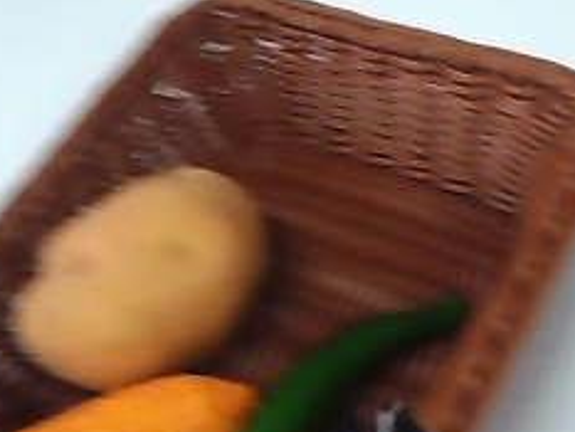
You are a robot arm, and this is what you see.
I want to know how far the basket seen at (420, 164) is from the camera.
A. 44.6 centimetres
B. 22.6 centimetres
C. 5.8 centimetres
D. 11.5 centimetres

A

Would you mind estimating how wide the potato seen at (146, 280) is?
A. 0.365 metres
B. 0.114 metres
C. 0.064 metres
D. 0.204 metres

C

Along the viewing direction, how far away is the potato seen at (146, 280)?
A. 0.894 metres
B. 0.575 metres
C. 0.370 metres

C

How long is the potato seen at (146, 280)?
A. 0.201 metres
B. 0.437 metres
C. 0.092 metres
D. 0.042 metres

C

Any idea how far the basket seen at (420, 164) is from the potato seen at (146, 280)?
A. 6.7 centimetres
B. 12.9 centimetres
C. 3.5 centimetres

B

